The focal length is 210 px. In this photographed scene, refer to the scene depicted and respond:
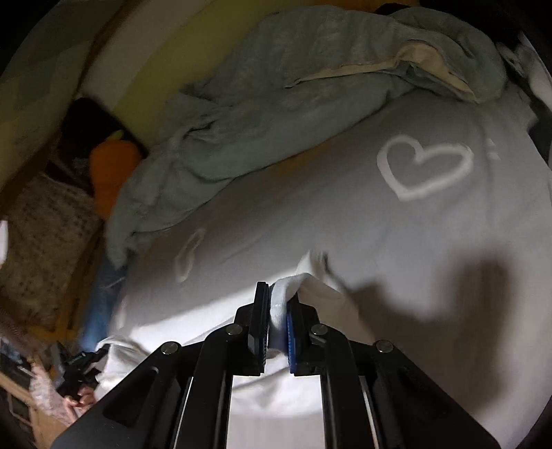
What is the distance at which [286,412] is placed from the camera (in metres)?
0.158

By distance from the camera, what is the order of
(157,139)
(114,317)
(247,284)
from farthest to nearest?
(157,139) → (114,317) → (247,284)

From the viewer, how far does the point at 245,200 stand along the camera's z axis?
1.403ft

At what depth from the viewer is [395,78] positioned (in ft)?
0.891

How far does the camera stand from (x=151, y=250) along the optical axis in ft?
2.173

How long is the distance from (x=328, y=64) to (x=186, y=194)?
496 millimetres

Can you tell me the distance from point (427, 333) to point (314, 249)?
0.161 meters

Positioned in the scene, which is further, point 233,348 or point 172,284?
point 172,284

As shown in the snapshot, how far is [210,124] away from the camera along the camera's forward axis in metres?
0.533

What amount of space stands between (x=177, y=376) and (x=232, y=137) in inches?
18.09

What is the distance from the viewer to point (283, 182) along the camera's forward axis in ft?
1.226

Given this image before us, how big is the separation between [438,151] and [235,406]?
0.404 metres

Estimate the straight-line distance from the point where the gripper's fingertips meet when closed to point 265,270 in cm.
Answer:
15.8

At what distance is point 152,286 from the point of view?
0.508 meters

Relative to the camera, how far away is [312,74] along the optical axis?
36.6cm

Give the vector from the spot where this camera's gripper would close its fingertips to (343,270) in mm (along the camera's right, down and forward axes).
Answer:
(70, 3, 84)

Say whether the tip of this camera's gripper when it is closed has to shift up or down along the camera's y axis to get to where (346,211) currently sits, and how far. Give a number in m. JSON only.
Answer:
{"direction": "up", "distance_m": 0.064}

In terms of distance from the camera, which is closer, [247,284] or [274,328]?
[274,328]

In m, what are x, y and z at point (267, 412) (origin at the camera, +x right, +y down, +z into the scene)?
(-0.008, 0.192, 0.167)

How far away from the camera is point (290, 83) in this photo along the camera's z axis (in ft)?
1.353

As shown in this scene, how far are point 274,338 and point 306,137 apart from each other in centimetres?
35.5

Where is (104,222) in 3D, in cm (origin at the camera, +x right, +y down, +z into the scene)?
(-107.3, -6.8, 101.3)

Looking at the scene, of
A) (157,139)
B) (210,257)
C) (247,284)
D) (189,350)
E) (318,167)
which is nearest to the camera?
(189,350)

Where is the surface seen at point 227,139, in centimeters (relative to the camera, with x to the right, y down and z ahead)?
(-10.9, -21.4, 44.1)

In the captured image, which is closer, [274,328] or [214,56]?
[274,328]

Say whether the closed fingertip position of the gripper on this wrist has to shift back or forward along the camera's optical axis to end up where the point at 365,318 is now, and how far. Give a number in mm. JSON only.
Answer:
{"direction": "forward", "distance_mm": 41}

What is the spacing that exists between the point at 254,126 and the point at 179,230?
0.367 m
